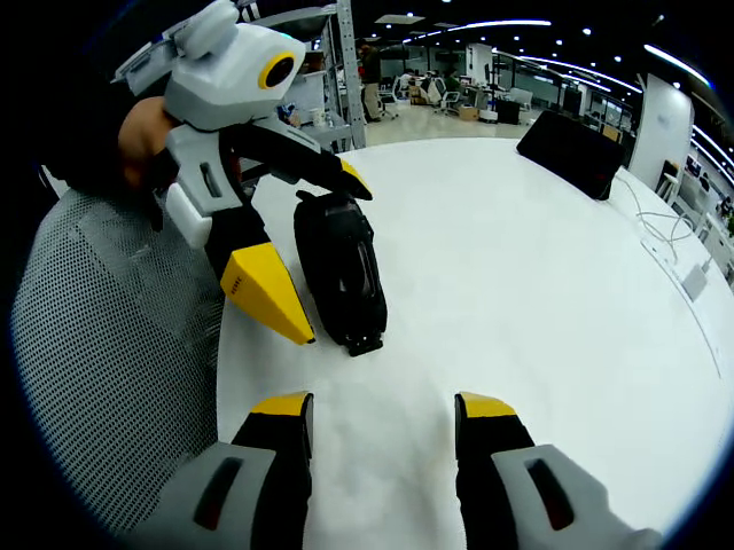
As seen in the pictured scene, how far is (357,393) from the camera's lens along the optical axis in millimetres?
145

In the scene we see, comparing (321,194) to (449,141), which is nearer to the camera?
(321,194)

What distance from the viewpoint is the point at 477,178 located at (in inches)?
12.92

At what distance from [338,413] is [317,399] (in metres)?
0.02

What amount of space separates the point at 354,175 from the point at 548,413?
0.781 ft

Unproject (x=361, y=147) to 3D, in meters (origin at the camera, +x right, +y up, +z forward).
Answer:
(-0.059, 0.547, 0.881)

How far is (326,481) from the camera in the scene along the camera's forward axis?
0.349 ft

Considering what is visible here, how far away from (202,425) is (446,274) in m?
0.24

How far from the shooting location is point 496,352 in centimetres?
15.3

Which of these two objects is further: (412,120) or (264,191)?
(412,120)

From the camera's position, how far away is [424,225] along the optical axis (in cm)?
25.4

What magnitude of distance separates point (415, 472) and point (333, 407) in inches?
2.62

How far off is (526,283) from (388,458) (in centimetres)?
17.9

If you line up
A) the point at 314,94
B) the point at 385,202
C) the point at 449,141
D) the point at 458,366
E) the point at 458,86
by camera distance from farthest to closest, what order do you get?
the point at 458,86, the point at 314,94, the point at 449,141, the point at 385,202, the point at 458,366

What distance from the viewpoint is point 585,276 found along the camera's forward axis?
7.24 inches

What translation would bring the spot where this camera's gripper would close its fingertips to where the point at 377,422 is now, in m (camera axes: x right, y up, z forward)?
(-0.003, -0.024, 0.006)

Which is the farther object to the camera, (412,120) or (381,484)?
(412,120)

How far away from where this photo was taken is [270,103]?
117mm

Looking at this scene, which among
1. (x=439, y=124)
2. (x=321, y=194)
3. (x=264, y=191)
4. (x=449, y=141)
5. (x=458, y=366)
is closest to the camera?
(x=458, y=366)

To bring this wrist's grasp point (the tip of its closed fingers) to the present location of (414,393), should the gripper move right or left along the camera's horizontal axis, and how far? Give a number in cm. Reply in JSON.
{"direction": "right", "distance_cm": 2.0}

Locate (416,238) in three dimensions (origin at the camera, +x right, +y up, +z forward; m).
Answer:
(0.041, 0.043, 0.240)

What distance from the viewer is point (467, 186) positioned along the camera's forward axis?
31.0 cm

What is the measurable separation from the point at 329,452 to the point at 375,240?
194 mm

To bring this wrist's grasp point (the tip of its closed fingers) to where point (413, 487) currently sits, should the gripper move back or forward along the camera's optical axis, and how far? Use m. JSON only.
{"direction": "back", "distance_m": 0.025}

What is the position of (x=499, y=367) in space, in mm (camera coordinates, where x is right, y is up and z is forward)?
(84, -58, 145)

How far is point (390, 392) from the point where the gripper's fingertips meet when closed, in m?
0.02

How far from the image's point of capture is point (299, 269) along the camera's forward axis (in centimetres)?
22.8
